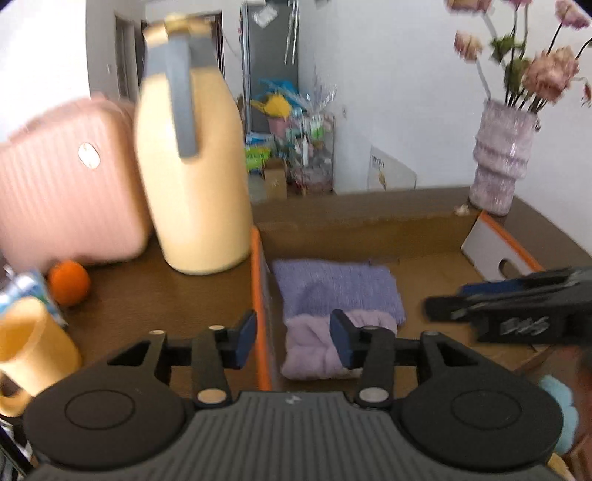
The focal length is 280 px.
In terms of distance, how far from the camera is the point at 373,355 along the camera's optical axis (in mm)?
79

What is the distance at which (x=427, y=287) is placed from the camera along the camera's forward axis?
1.063ft

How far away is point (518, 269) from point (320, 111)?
2.09 m

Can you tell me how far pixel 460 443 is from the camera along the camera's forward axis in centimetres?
3.7

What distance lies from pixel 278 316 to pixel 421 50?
1.17 m

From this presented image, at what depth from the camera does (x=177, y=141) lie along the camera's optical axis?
23.4 centimetres

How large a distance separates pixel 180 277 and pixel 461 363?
1.141ft

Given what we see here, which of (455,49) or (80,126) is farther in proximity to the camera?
(455,49)

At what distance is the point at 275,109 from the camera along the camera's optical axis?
2.30 m

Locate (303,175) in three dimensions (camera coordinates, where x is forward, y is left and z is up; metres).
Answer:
(2.051, -0.074, 0.541)

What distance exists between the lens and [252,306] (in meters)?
0.31

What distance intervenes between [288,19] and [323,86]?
1069 millimetres

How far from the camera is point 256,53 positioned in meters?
2.28

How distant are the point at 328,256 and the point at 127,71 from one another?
3.73 meters

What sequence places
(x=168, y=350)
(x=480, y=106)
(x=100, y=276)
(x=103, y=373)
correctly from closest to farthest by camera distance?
(x=103, y=373)
(x=168, y=350)
(x=100, y=276)
(x=480, y=106)

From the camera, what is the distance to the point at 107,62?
1.89 m

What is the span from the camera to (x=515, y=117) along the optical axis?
359mm

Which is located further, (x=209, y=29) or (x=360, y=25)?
(x=360, y=25)

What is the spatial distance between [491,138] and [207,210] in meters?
0.54

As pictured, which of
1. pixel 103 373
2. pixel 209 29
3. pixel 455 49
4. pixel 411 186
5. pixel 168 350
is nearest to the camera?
pixel 103 373

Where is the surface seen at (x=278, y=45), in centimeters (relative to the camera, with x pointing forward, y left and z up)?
(225.6, 15.6, 203.4)

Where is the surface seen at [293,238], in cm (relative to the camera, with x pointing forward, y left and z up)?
(33.4, 0.0, 1.1)
